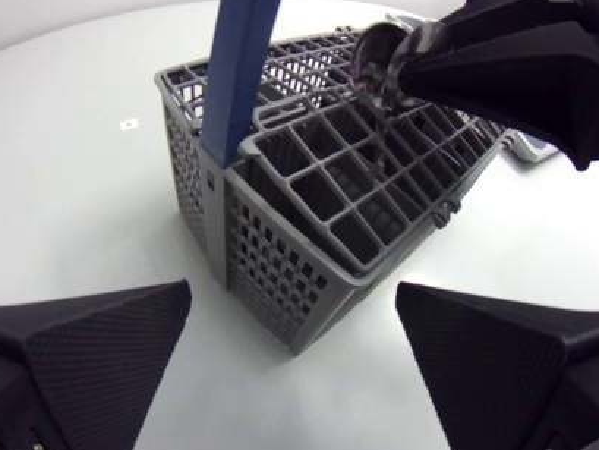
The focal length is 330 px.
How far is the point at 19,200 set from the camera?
0.716 feet

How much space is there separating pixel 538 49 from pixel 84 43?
56.7 cm

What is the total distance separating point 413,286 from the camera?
0.097 meters

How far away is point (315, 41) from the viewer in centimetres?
20.4

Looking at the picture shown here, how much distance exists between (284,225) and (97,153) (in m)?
0.249

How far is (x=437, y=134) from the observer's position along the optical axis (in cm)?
16.7

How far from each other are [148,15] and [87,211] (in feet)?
1.459

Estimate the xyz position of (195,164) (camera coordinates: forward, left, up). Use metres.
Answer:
(0.149, 0.049, 0.028)

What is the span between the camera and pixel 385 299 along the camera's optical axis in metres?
0.235

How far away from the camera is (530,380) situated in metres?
0.044

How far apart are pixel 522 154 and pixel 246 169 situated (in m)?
0.420

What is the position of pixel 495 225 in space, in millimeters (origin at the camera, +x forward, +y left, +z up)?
(305, -205, -2)

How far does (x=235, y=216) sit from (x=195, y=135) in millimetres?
39

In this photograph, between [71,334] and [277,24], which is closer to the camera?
[71,334]

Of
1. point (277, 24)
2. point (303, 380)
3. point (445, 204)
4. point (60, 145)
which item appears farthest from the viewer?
point (277, 24)

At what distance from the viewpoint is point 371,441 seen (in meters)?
0.174

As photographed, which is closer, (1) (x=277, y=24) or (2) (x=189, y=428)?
(2) (x=189, y=428)

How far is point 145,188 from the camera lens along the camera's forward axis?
0.831ft

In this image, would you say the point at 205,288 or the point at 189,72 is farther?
the point at 205,288

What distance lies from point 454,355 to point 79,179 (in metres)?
0.297

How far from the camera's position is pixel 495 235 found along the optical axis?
0.296 meters

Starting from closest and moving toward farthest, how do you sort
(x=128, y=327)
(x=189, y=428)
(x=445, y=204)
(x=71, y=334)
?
(x=71, y=334)
(x=128, y=327)
(x=445, y=204)
(x=189, y=428)

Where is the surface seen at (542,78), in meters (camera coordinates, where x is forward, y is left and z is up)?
(0.079, -0.080, 0.047)
